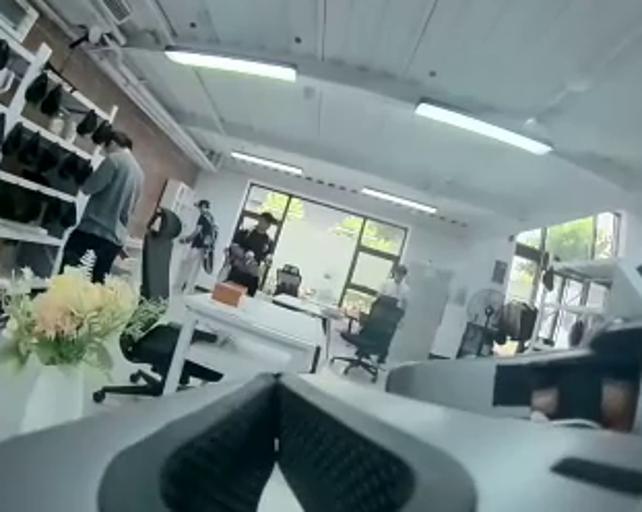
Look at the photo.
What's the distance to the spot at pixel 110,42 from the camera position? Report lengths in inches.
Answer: 84.0 inches
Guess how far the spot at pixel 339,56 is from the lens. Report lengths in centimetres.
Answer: 238.4 centimetres
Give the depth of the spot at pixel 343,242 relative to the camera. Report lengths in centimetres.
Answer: 502.7 centimetres
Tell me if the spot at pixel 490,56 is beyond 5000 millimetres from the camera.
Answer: no
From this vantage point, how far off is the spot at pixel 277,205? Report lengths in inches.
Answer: 195.5 inches
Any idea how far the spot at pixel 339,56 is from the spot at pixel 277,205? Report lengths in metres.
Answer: 2.876 metres
